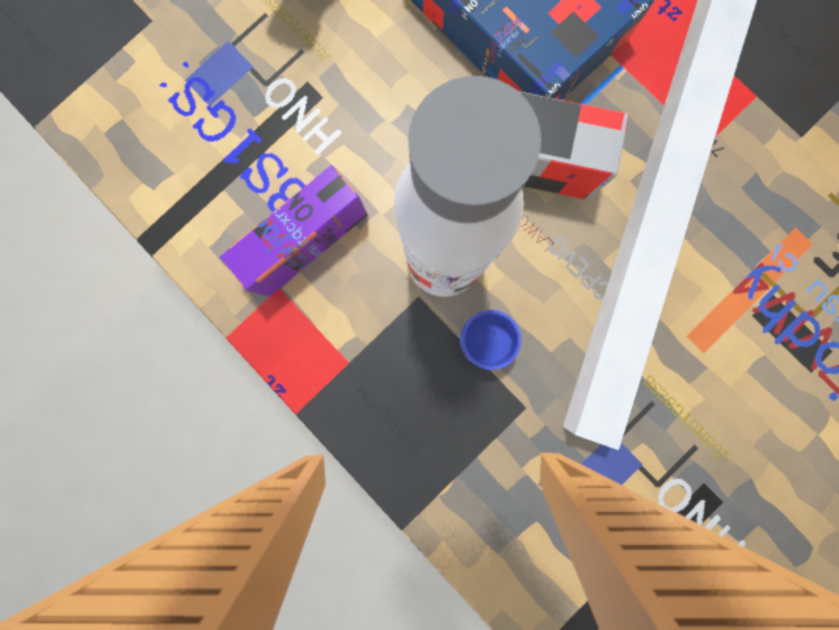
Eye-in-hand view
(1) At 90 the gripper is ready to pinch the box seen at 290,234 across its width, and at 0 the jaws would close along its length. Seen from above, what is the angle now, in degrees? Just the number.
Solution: 39
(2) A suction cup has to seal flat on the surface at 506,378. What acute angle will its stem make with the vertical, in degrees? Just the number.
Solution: 0
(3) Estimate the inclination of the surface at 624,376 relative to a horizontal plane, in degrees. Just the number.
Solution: 0
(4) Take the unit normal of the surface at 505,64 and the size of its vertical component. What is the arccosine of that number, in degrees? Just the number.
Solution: 90
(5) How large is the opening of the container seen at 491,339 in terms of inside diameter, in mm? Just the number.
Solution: 28
